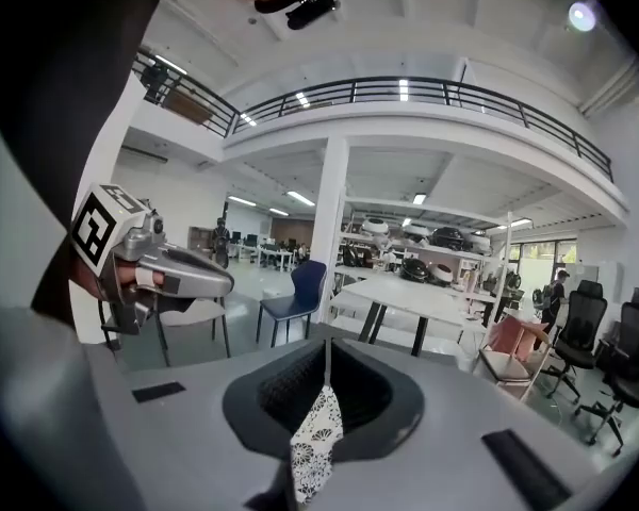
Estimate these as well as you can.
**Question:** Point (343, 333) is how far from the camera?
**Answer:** 1.86 meters

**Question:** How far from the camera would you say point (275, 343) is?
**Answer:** 1.54 meters

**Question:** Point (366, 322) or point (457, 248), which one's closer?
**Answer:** point (366, 322)

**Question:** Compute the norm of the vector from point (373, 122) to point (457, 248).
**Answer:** 1.65 meters

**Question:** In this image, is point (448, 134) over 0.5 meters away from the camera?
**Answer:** yes

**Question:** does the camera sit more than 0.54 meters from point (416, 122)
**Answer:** yes

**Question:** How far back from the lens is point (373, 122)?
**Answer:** 1.47 meters

